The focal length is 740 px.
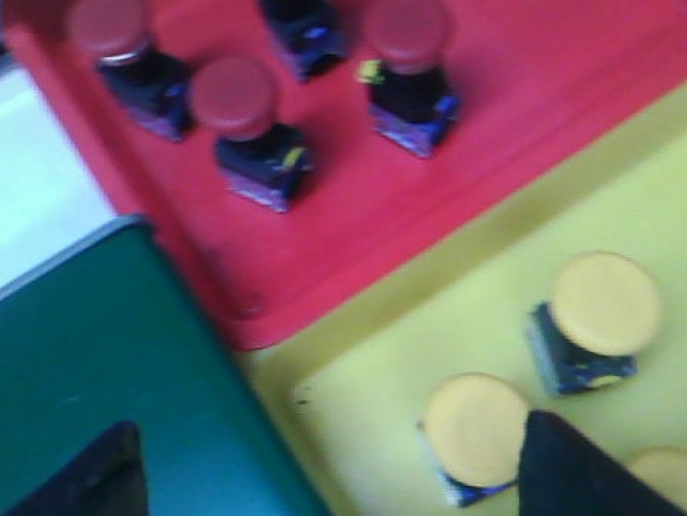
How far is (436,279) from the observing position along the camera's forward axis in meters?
0.34

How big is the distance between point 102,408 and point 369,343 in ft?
0.40

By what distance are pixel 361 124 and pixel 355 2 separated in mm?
80

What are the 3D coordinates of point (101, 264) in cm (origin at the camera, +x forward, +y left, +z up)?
(29.2, 9.6, -0.2)

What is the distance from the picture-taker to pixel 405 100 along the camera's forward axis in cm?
34.4

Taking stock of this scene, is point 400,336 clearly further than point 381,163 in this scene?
No

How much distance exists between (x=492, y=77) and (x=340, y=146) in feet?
0.29

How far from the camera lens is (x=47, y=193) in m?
0.39

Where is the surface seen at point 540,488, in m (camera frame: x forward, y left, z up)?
(0.104, -0.027, -0.032)

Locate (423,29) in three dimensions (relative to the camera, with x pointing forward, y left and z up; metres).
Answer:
(0.313, -0.033, 0.095)

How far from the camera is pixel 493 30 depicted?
40.5cm

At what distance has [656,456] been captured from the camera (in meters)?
0.24

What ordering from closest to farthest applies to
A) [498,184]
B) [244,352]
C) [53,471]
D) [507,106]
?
[53,471] < [244,352] < [498,184] < [507,106]

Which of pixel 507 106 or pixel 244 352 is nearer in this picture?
pixel 244 352

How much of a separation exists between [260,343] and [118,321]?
60 mm

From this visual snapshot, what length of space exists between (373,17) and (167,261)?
0.441ft

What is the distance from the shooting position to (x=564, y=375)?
0.30 meters

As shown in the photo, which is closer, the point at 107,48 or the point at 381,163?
the point at 107,48

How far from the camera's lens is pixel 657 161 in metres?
0.37

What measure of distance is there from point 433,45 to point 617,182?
12.1 centimetres

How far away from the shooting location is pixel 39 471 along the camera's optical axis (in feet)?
0.86

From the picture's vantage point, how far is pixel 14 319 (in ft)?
0.94

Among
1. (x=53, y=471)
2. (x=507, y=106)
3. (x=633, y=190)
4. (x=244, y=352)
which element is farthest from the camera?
(x=507, y=106)
